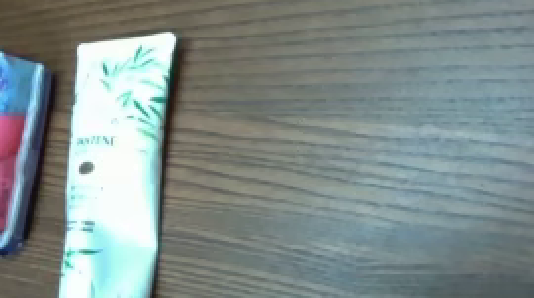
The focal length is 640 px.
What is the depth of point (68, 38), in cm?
42.6
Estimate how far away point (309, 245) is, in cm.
35.6
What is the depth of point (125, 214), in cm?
37.0
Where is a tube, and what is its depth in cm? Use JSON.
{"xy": [125, 66], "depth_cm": 38.2}
